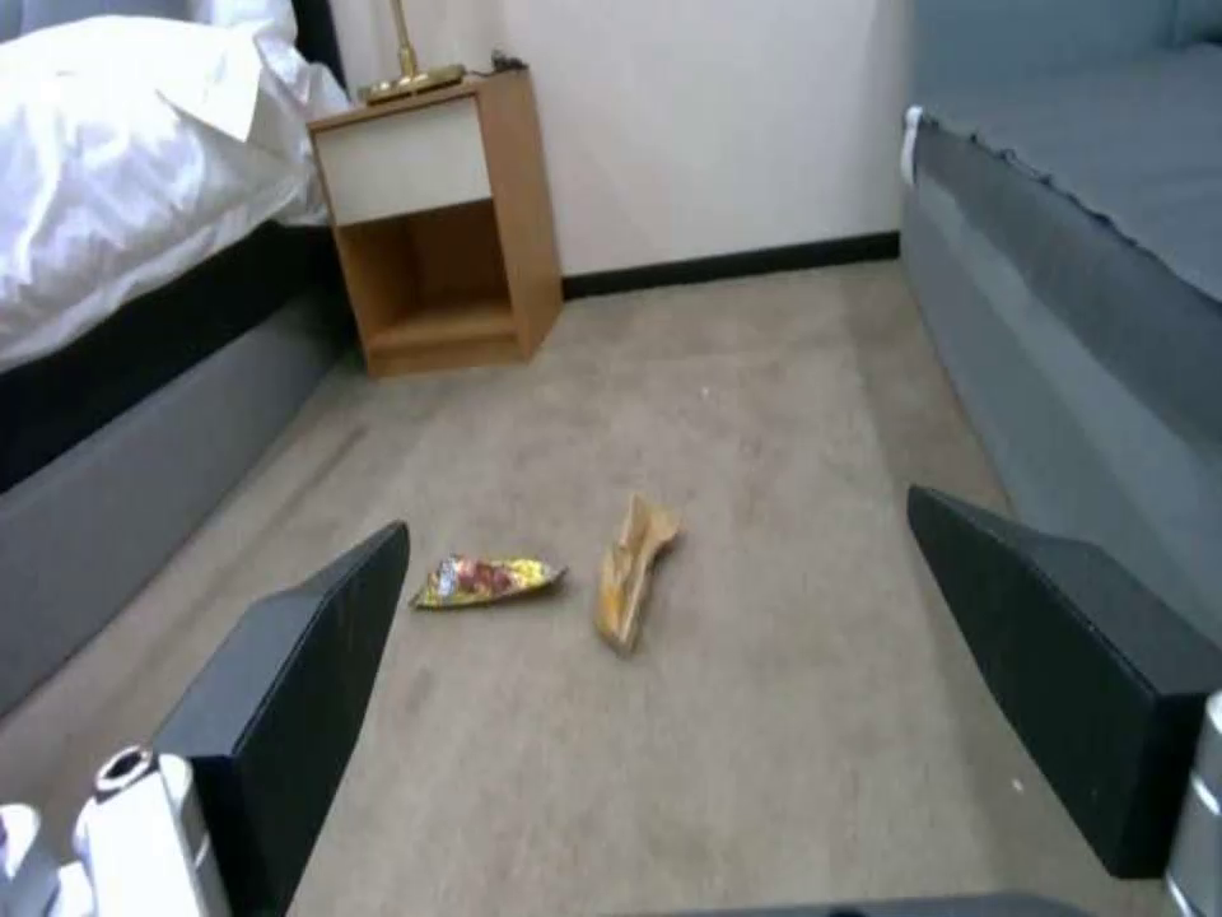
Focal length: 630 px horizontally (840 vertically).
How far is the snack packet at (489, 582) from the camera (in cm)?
85.3
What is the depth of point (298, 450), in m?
1.25
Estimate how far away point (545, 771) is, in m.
0.60
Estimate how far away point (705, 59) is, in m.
1.39
